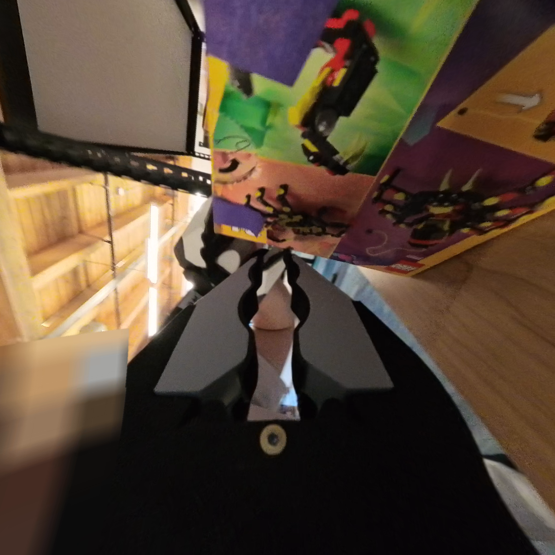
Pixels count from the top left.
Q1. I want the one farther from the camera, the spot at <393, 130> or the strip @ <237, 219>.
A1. That would be the strip @ <237, 219>.

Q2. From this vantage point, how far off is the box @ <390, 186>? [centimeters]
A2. The camera is 10.3 centimeters from the box @ <390, 186>.

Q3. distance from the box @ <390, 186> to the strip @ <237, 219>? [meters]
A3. Best guess: 0.088 meters.

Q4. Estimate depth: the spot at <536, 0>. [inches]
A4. Approximately 2.0 inches.

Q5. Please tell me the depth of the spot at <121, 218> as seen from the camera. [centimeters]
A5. Roughly 391.3 centimeters.

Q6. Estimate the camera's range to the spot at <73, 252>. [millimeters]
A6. Roughly 2737 millimeters from the viewpoint.

